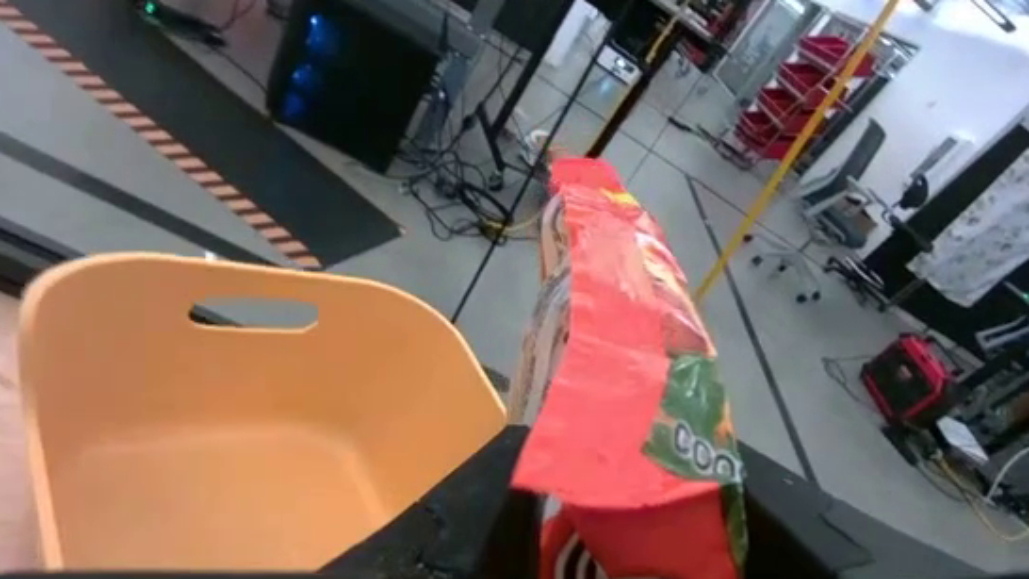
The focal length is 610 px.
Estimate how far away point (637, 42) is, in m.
2.610
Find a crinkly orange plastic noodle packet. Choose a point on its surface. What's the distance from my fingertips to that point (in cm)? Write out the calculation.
Where the fingertips would meet: at (599, 448), depth ~ 10.9 cm
Crinkly orange plastic noodle packet: at (632, 461), depth ~ 6.7 cm
Ahead = object depth - fingertip depth = 6.7 - 10.9 = -4.2 cm
Right of the fingertips ~ 0.0 cm
Down from the fingertips ~ -0.6 cm
Straight-line distance = sqrt(ahead**2 + right**2 + down**2) = sqrt((-4.2)**2 + 0.0**2 + (-0.6)**2) = 4.2 cm
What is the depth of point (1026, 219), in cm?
462.3
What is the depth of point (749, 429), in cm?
236.1
